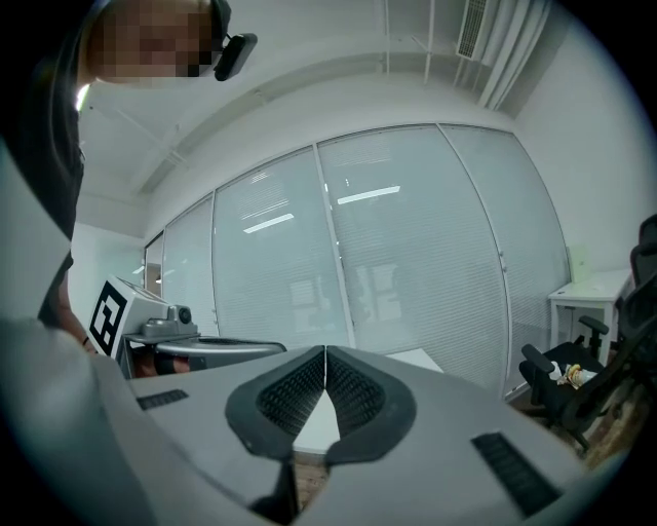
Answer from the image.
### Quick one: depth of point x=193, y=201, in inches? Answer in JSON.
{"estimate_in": 49.4}

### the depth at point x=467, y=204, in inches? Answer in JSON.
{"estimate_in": 31.1}

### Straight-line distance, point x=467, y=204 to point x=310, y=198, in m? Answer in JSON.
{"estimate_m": 1.067}

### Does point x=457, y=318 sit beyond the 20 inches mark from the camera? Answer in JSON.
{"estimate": true}

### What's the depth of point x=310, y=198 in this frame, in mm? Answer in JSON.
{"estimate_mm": 1015}

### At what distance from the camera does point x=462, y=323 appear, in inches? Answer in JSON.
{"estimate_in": 28.7}

